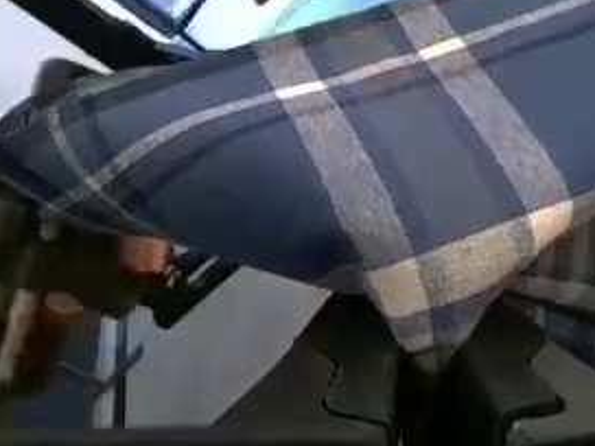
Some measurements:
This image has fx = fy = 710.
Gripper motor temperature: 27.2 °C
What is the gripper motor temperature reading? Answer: The gripper motor temperature reads 27.2 °C.
What is the depth value of the plaid cloth at x=442, y=291 in centimetres? Answer: About 8.4 centimetres.
Tell which is farther away: pixel x=173, y=346 or pixel x=488, y=412. Answer: Pixel x=173, y=346.
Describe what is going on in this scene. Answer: A piece of patterned fabric is stretched across the view, with part of it bunched down between the dark jaws of a gripper. Behind it, on the left, are blurry dark and reddish-brown shapes against a pale grey surface.
Give the 3D distance separating the plaid cloth at x=442, y=291 and pixel x=488, y=412. I need it in centimetres. Answer: About 2.1 centimetres.
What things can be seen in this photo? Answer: In view are a plaid cloth, a black gripper, a pale grey surface, some dark bars, blurry dark and reddish-brown shapes on the left, and a bit of light turquoise at the top.
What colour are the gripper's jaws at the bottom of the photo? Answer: The gripper's jaws are black.
Distance from camera to pixel x=471, y=169: does it exceed 12 centimetres? Answer: No.
